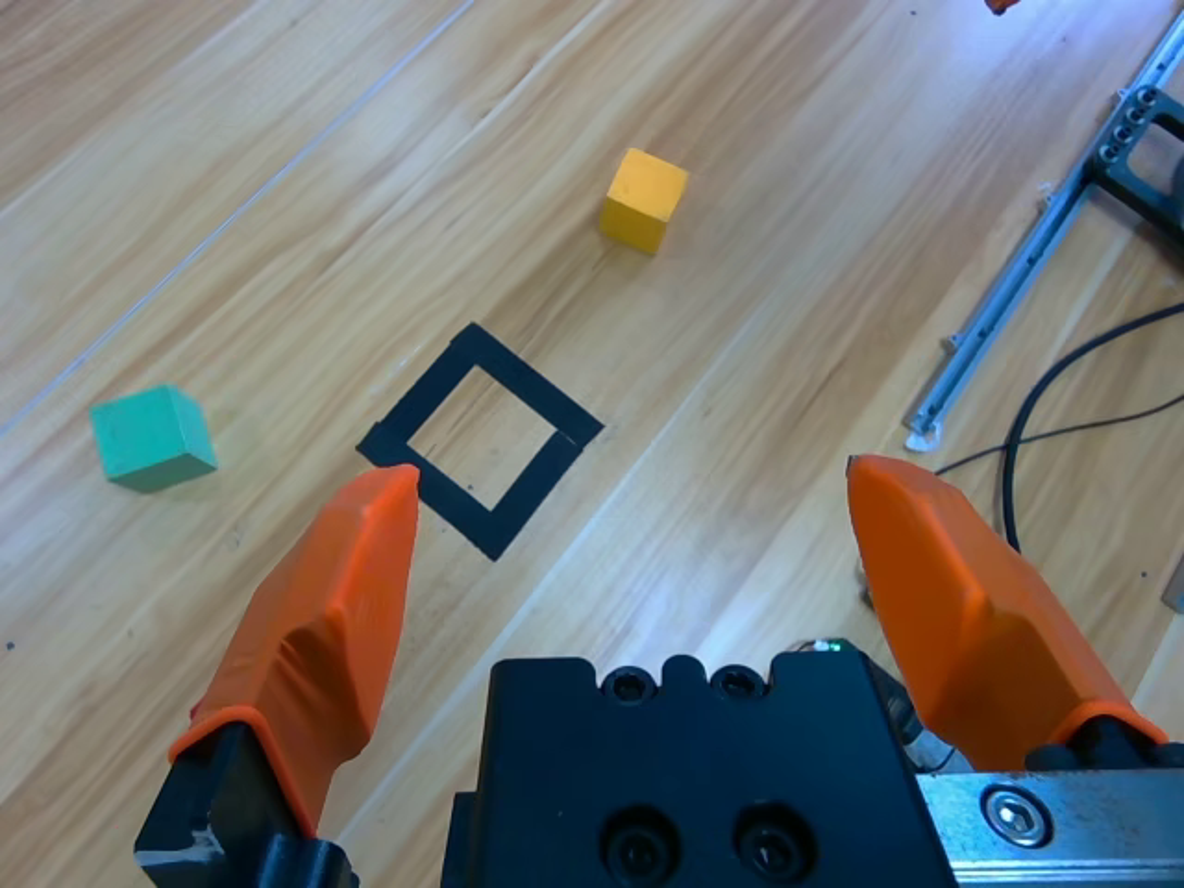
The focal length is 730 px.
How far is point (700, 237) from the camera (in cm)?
46.8
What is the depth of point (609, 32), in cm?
49.9
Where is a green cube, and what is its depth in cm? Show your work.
Position in the image: (150, 433)
Opposite edges: (138, 394), (166, 484)
Apparent size = √((166 - 138)² + (484 - 394)²) = 94 px
True size ≈ 5.0 cm
Distance from the camera = focal length × true size / apparent size = 730 × 5.0 / 94 = 38.8 cm
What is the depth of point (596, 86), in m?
0.49
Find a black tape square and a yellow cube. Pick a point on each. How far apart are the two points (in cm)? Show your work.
Black tape square: pixel (491, 528), depth ≈ 41.1 cm
Yellow cube: pixel (648, 185), depth ≈ 42.9 cm
Offset across the image ≈ 21.9 cm
Depth offset = 42.9 - 41.1 = 1.8 cm
Straight-line distance = √(offset across the image² + depth offset²) = √(21.9² + 1.8²) = 22.0 cm
